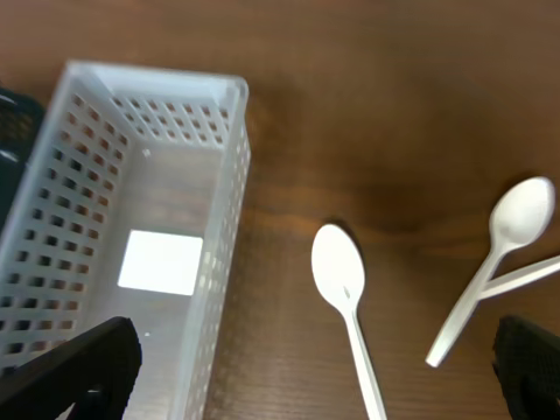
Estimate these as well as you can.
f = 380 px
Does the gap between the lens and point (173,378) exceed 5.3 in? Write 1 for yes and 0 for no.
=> 1
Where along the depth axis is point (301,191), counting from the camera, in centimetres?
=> It's roughly 31.5 cm from the lens.
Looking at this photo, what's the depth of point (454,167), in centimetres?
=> Around 30.8 cm.
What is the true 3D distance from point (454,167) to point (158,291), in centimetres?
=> Around 26.1 cm, point to point.
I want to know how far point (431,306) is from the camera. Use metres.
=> Around 0.279 m.
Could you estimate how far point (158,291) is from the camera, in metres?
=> 0.302 m.
